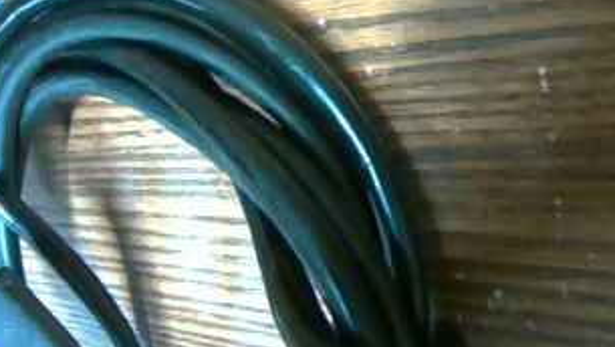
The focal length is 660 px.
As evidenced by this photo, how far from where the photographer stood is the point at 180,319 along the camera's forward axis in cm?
14.6

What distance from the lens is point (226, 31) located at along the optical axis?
0.091 metres

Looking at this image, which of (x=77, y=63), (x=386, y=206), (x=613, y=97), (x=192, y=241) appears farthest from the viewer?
(x=192, y=241)

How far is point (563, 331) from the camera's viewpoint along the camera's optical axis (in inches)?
3.45

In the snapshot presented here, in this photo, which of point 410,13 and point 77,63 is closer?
point 410,13

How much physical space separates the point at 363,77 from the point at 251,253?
0.046 metres

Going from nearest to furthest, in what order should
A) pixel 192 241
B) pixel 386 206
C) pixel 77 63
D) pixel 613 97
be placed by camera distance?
pixel 613 97, pixel 386 206, pixel 77 63, pixel 192 241

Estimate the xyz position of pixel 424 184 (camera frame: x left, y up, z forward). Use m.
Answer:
(-0.017, -0.002, 0.091)

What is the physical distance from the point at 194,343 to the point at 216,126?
0.069 metres

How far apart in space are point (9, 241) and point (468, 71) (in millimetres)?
105

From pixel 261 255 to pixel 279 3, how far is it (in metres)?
0.036

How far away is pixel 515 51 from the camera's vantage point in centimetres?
7.4

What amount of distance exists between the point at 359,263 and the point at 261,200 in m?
0.016

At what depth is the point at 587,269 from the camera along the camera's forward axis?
0.266ft

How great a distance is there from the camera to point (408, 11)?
8.1cm

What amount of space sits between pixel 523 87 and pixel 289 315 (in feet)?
0.140

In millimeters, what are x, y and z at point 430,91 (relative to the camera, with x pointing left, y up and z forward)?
(-16, 11, 84)

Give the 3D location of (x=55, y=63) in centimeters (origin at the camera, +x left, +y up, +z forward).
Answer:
(4.0, 1.8, 11.3)

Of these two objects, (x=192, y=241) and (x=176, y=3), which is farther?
(x=192, y=241)

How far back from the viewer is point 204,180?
12.1cm

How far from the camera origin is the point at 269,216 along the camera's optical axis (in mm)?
91

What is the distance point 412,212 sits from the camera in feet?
0.308

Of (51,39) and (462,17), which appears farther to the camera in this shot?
(51,39)
